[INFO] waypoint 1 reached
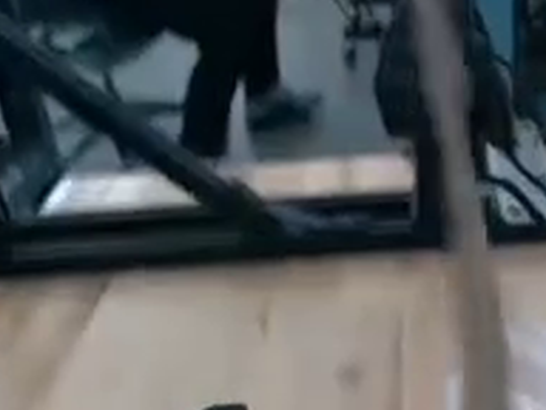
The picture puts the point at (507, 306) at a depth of sixty centimetres.
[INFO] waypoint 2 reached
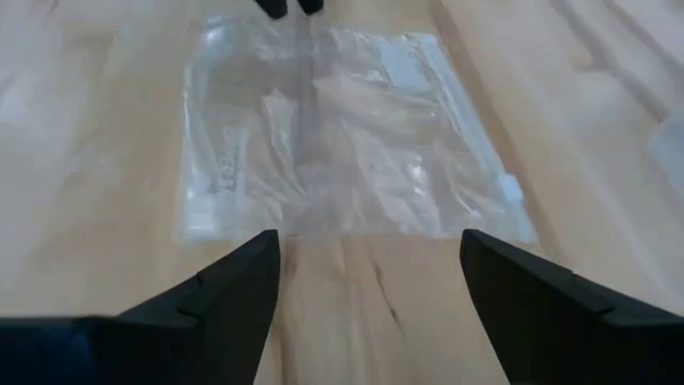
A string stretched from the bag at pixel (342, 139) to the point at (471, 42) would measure fourteen centimetres.
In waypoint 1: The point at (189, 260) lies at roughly seventy-two centimetres from the camera.
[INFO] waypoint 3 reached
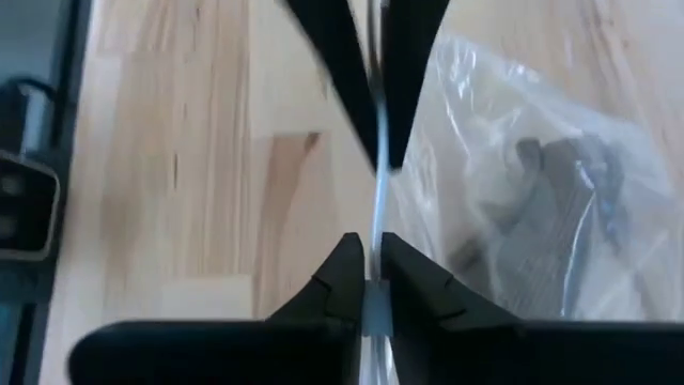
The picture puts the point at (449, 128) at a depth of eighteen centimetres.
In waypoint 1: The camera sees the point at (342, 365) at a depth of fifty-seven centimetres.
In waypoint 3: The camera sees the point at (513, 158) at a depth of eighteen centimetres.
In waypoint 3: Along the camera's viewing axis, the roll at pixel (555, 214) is seventeen centimetres out.
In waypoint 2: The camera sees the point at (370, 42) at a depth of twenty-four centimetres.
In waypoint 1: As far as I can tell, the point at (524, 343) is fifty-four centimetres from the camera.
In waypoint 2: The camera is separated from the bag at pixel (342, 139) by nineteen centimetres.
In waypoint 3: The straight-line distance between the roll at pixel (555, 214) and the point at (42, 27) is thirty centimetres.
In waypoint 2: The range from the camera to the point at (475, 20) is twenty-seven centimetres.
